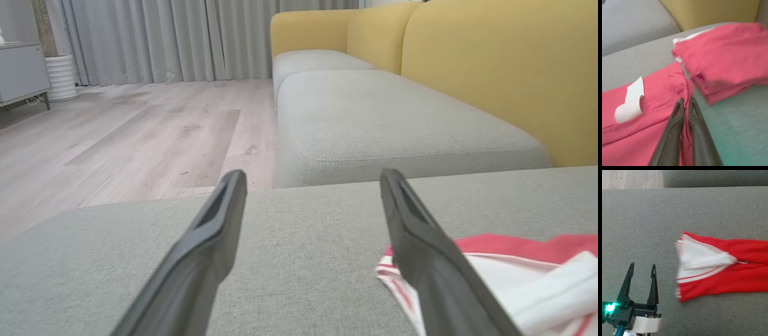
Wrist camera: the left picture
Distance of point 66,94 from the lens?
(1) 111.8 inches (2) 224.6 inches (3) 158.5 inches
(1) 111.8 inches
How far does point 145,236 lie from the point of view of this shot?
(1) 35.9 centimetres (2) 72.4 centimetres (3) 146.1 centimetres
(1) 35.9 centimetres
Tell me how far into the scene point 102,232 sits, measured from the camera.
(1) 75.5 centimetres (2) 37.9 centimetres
(2) 37.9 centimetres
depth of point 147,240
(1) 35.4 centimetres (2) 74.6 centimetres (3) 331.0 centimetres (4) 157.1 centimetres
(1) 35.4 centimetres
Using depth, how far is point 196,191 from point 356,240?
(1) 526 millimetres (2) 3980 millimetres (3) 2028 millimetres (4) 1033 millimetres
(4) 1033 millimetres
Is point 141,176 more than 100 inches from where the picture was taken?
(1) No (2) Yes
(1) No
